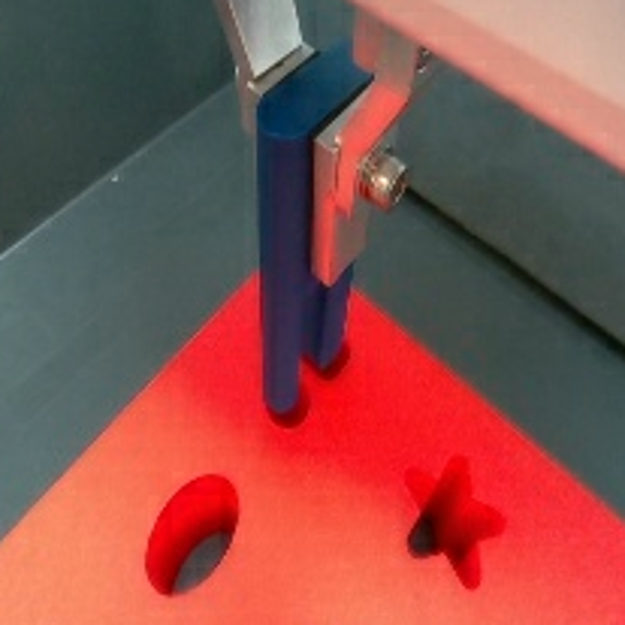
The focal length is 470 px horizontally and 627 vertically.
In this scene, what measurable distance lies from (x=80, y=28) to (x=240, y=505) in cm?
23.6

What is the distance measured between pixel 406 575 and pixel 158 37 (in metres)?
0.293

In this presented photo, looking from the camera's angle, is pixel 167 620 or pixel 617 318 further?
pixel 617 318

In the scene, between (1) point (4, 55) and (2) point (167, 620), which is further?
(1) point (4, 55)

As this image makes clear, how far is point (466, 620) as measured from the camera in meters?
0.158

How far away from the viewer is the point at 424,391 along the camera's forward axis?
20.0 cm

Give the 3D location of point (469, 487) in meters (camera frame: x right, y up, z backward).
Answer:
(0.060, -0.051, -0.183)

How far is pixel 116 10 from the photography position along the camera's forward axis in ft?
0.940

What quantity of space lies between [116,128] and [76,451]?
0.562ft

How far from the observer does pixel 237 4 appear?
0.116m

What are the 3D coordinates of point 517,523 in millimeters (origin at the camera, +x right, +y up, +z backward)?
(75, -59, -176)

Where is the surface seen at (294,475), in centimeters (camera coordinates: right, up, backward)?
(-0.7, -4.6, -17.8)

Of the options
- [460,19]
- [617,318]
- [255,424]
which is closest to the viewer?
[460,19]

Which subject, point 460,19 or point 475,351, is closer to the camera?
point 460,19

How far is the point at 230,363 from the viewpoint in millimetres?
199

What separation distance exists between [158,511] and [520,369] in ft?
0.665

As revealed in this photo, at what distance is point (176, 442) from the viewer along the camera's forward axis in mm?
180

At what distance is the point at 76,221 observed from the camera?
0.298 meters

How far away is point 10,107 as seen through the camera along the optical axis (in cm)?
25.7

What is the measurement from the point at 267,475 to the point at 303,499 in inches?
0.60

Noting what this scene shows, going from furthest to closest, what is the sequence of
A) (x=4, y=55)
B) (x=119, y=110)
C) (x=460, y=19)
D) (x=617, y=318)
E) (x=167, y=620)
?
(x=119, y=110), (x=617, y=318), (x=4, y=55), (x=167, y=620), (x=460, y=19)

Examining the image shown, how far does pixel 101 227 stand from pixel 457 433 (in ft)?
0.768

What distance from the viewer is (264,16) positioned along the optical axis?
122mm
